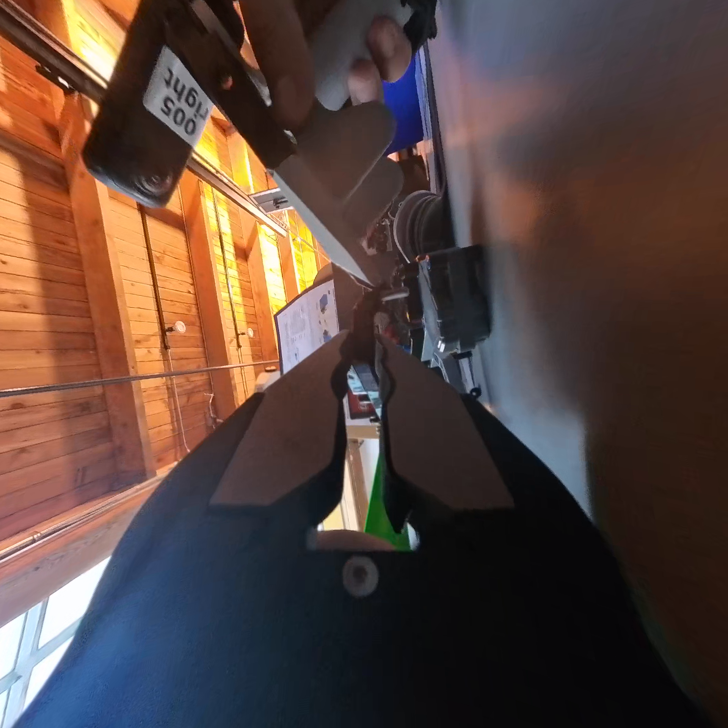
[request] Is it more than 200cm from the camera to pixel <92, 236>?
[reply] yes
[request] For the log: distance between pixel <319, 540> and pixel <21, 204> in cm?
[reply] 341
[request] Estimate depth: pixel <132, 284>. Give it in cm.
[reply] 292
